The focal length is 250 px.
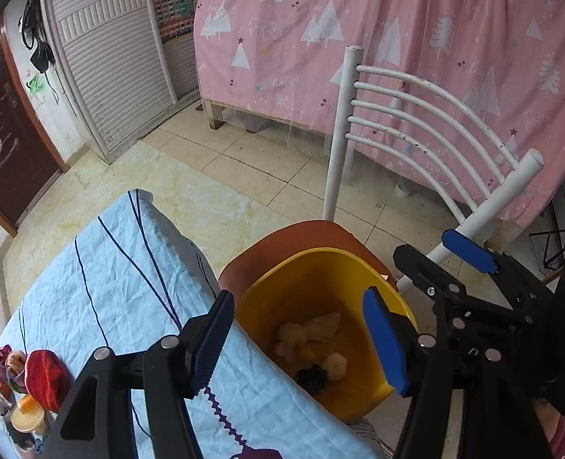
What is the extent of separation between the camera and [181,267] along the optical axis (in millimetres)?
218

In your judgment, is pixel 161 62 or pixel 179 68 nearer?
pixel 161 62

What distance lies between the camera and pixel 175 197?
1.278m

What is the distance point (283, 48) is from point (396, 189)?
94.3cm

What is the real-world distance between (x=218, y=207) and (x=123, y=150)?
1106mm

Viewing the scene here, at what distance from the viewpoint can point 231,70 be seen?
1134 mm

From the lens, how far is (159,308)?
194mm

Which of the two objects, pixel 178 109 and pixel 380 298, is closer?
pixel 380 298

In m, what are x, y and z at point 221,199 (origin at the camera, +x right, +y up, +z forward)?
(-0.321, 0.155, 1.252)

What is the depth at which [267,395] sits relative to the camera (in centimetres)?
15.6

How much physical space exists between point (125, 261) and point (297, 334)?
339mm

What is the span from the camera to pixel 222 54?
108.0 centimetres

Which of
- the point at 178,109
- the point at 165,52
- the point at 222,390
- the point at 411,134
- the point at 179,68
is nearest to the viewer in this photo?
the point at 222,390

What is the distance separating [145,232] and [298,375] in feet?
1.266

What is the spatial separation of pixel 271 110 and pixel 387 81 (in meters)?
0.633

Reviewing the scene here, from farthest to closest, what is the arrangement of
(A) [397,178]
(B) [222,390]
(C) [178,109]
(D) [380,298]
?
(C) [178,109], (A) [397,178], (B) [222,390], (D) [380,298]

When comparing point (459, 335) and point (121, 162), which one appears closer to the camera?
point (459, 335)

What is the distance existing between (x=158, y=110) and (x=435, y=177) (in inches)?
78.63

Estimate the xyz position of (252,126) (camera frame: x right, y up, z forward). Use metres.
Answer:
(-0.206, 0.684, 1.522)

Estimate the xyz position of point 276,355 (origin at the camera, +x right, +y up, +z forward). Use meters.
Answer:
(-0.014, -0.241, 0.428)

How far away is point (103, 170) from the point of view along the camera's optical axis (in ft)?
4.866

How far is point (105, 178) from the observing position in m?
1.430

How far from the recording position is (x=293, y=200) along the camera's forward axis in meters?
1.230
